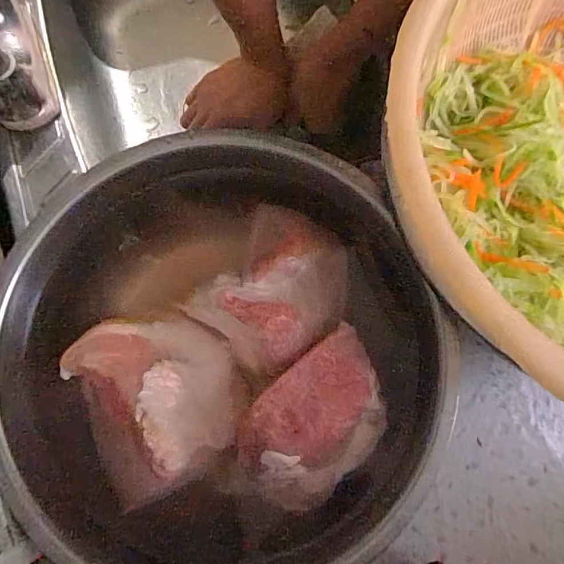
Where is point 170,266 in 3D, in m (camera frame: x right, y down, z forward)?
(-0.088, -0.012, 0.351)

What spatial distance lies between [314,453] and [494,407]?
17.0cm

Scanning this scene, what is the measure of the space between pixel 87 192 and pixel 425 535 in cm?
34.8

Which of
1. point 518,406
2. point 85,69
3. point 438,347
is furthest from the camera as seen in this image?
point 85,69

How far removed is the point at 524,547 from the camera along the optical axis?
33.4 centimetres

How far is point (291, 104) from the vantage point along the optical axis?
530mm

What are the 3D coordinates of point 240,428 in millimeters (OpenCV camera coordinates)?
(-26, 93, 282)

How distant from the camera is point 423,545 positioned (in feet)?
1.098

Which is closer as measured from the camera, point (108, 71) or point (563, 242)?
point (563, 242)

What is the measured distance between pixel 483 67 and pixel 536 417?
27.7 cm

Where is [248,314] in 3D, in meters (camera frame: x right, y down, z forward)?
(-0.022, 0.021, 0.289)

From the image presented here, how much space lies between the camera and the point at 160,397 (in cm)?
28.2

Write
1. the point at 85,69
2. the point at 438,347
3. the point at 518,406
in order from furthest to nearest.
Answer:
the point at 85,69 → the point at 518,406 → the point at 438,347

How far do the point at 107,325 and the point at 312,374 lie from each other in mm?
137

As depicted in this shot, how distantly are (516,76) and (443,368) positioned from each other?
227 millimetres

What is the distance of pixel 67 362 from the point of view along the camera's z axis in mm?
271

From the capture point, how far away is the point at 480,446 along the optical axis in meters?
0.352

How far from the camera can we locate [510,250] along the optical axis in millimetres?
299

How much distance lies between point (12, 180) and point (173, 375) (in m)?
0.273

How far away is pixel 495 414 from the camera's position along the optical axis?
35.6 centimetres

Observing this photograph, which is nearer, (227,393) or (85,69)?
(227,393)

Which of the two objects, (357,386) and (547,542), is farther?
(547,542)

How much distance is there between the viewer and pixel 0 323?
276 millimetres
